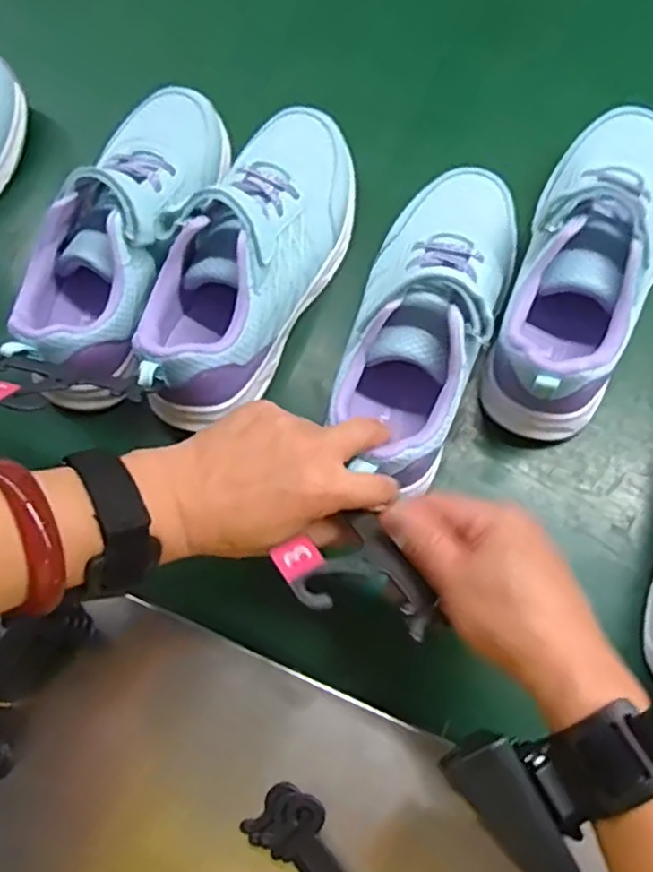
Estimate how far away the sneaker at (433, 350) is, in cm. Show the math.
Edges: (485, 168), (378, 472)
Actual size parallel to the image plane ≈ 20.1 cm
Apparent size = sqrt((485 - 378)^2 + (472 - 168)^2) = 322 px
Focal length ≈ 700 px
Distance from the camera = focal length * actual size / apparent size = 700 * 20.1 / 322 = 43.7 cm
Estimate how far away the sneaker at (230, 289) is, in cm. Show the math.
Edges: (332, 120), (157, 417)
Actual size parallel to the image plane ≈ 22.7 cm
Apparent size = sqrt((332 - 157)^2 + (417 - 120)^2) = 345 px
Distance from the camera = focal length * actual size / apparent size = 700 * 22.7 / 345 = 46.1 cm
